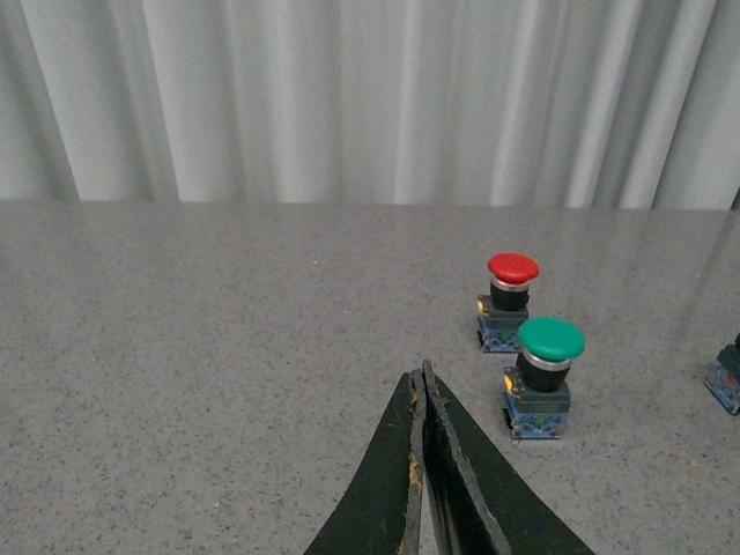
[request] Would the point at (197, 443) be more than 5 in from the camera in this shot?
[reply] yes
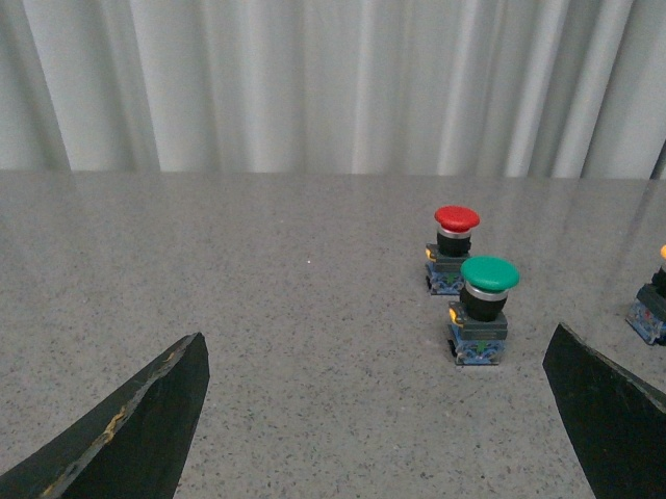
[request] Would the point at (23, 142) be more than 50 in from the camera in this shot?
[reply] no
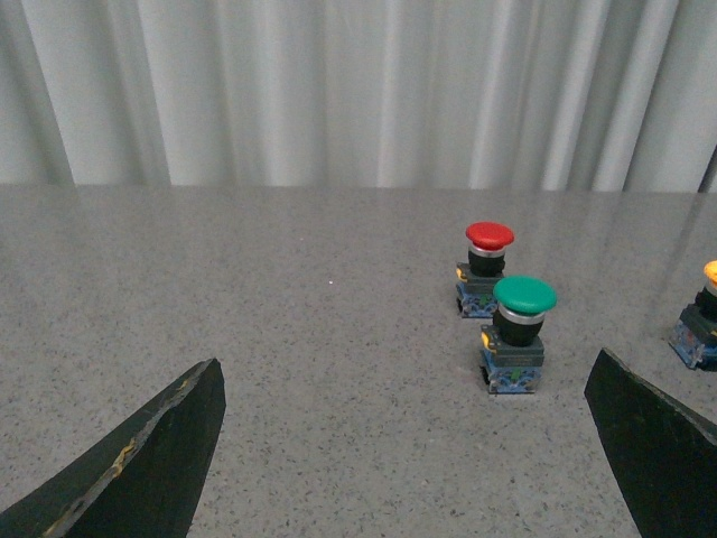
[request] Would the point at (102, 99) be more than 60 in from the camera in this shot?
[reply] no
